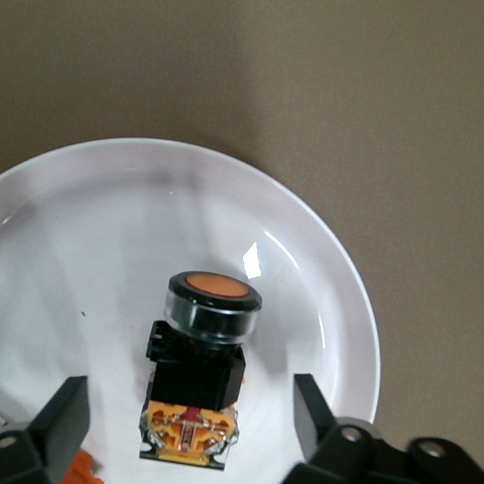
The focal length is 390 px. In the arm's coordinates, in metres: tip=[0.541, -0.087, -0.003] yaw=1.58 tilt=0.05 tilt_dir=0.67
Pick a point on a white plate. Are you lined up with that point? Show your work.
White plate: at (42, 263)
Spot straight below the gripper: (190, 385)
Gap right in the picture ≈ -0.058 m
Gap up in the picture ≈ 0.053 m
Picture right, in the arm's axes = (cos(yaw), sin(yaw)) = (cos(1.58), sin(1.58)) = (-0.009, 1.000)
Picture up, in the arm's axes = (-sin(yaw), cos(yaw)) = (-1.000, -0.009)
Move = gap right × picture right + gap up × picture up = -0.058 × (-0.009, 1.000) + 0.053 × (-1.000, -0.009) = (-0.052, -0.058) m
New position = tip + move = (0.541, -0.087) + (-0.052, -0.058) = (0.489, -0.145) m
Distance to move = √((-0.052)² + (-0.058)²) = 0.078 m
Lined up (within 0.02 m)? 0.078 ≥ 0.02, so no
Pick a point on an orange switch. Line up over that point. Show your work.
Orange switch: at (198, 368)
Spot straight below the gripper: (190, 385)
Gap right in the picture ≈ 0.004 m
Gap up in the picture ≈ 0.020 m
Picture right, in the arm's axes = (cos(yaw), sin(yaw)) = (cos(1.58), sin(1.58)) = (-0.009, 1.000)
Picture up, in the arm's axes = (-sin(yaw), cos(yaw)) = (-1.000, -0.009)
Move = gap right × picture right + gap up × picture up = 0.004 × (-0.009, 1.000) + 0.020 × (-1.000, -0.009) = (-0.020, 0.004) m
New position = tip + move = (0.541, -0.087) + (-0.020, 0.004) = (0.521, -0.083) m
Distance to move = √((-0.020)² + 0.004²) = 0.02040 m
Lined up before moving (within 0.02 m)? 0.02040 ≥ 0.02, so no
